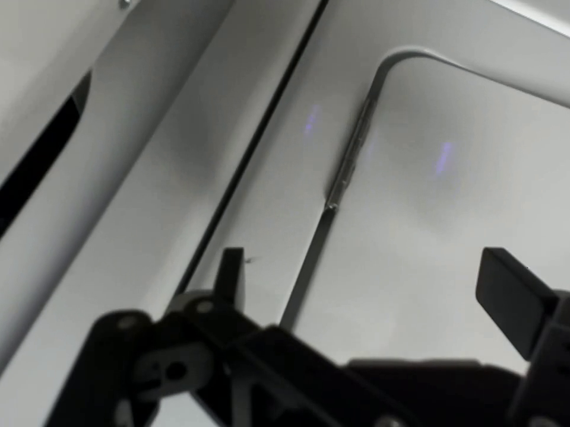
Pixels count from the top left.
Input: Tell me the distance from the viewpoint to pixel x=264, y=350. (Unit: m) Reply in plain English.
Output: Estimated at 0.091 m.
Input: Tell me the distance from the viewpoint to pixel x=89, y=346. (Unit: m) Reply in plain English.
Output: Estimated at 0.099 m.
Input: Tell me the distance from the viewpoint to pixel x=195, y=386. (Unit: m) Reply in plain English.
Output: Estimated at 0.116 m.
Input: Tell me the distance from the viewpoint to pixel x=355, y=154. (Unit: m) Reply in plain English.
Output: Estimated at 0.250 m.
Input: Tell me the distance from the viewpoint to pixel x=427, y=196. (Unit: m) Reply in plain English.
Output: Estimated at 0.253 m.
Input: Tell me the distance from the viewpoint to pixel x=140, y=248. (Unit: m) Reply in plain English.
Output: Estimated at 0.219 m.
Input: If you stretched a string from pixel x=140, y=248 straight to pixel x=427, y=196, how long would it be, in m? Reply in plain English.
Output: Roughly 0.161 m in a straight line.
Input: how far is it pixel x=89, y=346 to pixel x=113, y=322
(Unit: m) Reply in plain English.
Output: ~0.008 m
